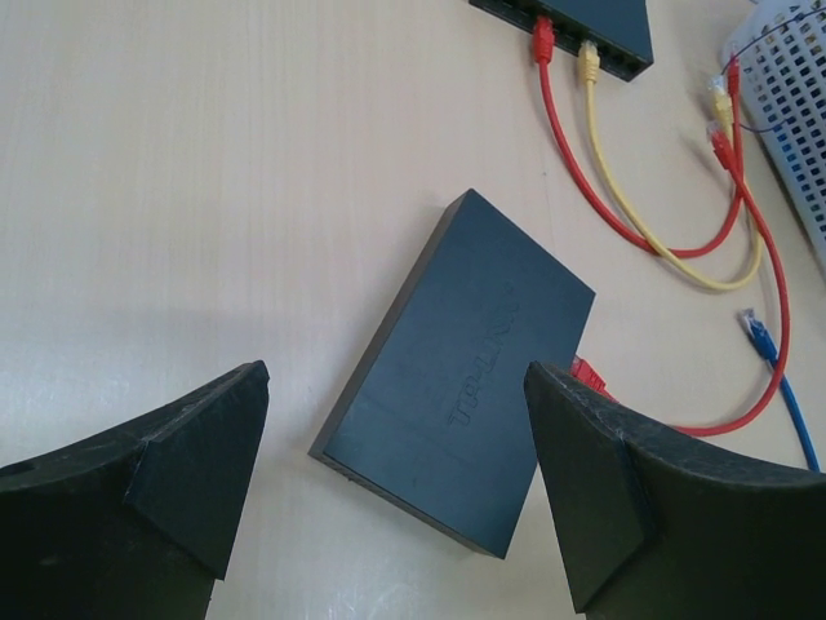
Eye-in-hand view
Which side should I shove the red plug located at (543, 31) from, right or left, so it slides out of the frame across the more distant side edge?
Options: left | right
right
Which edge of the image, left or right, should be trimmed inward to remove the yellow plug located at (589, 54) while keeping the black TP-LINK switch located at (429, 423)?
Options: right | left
right
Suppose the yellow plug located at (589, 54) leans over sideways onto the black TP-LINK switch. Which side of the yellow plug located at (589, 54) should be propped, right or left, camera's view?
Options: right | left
left
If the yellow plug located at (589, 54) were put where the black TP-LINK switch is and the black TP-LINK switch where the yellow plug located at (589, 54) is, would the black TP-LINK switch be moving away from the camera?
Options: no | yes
yes
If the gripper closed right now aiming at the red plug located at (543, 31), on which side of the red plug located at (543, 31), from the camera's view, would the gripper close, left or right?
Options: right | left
left
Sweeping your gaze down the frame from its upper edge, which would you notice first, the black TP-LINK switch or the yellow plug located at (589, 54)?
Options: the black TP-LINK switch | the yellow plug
the yellow plug
